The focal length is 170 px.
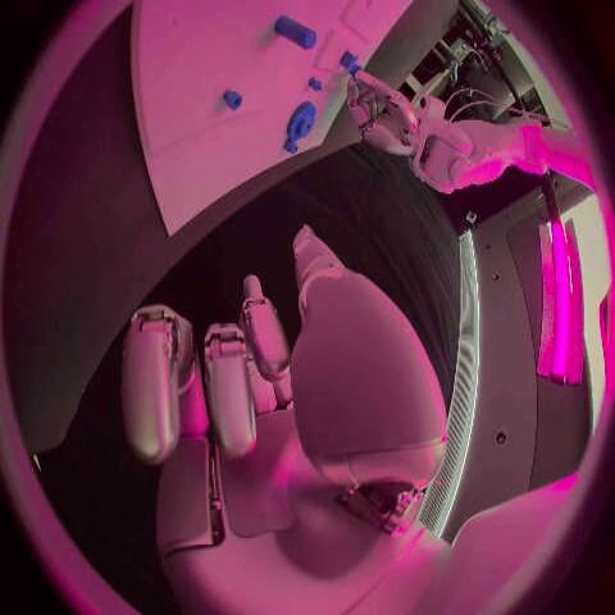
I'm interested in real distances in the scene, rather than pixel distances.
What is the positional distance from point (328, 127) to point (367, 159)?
1065mm

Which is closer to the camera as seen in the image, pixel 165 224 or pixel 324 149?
pixel 165 224

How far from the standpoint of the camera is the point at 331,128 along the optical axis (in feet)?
1.13

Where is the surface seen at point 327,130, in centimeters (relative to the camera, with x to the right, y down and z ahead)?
(5.9, -33.9, 32.8)

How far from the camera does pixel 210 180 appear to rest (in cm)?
18.7

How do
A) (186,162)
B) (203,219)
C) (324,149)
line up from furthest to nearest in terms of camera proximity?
(324,149)
(203,219)
(186,162)

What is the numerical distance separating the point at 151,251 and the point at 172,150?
0.12 m

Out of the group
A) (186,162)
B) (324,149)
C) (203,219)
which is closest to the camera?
(186,162)

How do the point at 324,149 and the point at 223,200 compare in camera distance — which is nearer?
the point at 223,200

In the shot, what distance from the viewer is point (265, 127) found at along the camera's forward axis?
191 mm

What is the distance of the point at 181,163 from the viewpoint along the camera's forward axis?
13.0cm

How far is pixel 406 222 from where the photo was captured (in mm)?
1156

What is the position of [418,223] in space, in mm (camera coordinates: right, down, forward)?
(1015, -587, 1249)

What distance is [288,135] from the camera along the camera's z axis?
23.6 centimetres

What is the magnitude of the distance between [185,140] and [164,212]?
0.242ft

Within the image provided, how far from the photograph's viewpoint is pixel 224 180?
0.692 feet

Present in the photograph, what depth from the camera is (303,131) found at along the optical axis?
23.4 cm

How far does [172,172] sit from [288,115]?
0.606 ft

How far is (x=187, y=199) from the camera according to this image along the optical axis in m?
0.17

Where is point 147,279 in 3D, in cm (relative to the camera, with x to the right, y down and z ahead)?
(-23.4, -3.3, 19.8)

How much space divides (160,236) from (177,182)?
6.9cm

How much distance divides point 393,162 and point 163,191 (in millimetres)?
1901
